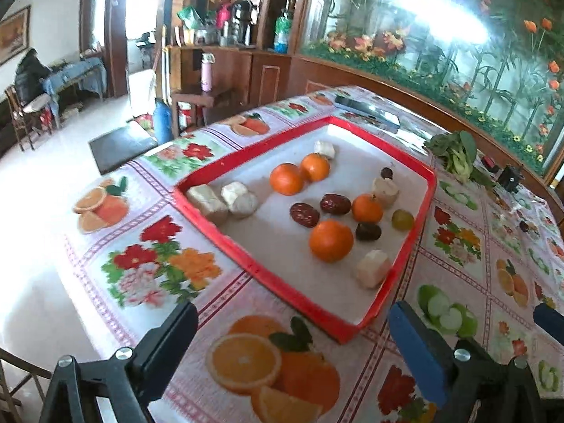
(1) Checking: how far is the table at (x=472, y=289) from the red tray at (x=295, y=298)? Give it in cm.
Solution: Best guess: 21.3 cm.
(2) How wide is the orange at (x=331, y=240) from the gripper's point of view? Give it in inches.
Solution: Just about 1.4 in.
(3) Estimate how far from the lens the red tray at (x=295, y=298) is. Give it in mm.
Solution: I'd say 157 mm.
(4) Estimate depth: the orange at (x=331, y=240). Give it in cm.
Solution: 19.0 cm from the camera.
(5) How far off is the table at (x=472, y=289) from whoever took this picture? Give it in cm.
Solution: I'd say 21.4 cm.
